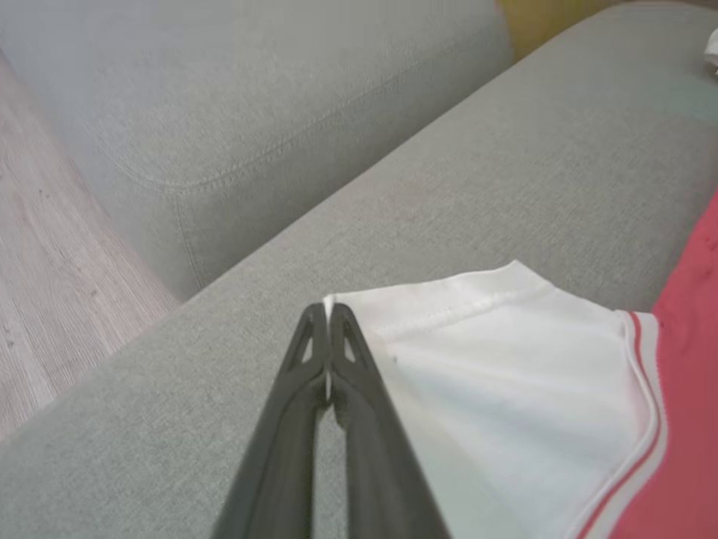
Does the spot at 484,189 lie beyond 50 cm of the camera? Reply YES or NO.
NO
When you look at this picture and think about how far things are from the camera, which would you say is nearer, the spot at 263,46 or the spot at 619,242?
the spot at 619,242
Say the depth of the spot at 12,102. (in cm)
about 94.6 cm
what depth is the spot at 207,366 at
(in cm)
about 19.7 cm
Depth comparison between the spot at 639,126 and the spot at 135,28: which is farther?
the spot at 135,28
Please compute the straight-line distance between the spot at 263,46 and the spot at 639,126. (in cm)
about 36.1 cm
Please estimate how far the spot at 484,189 lies from the spot at 207,366. (in cm)
about 21.5 cm
how far the spot at 619,242 from the spot at 135,28
(in cm)
about 54.0 cm
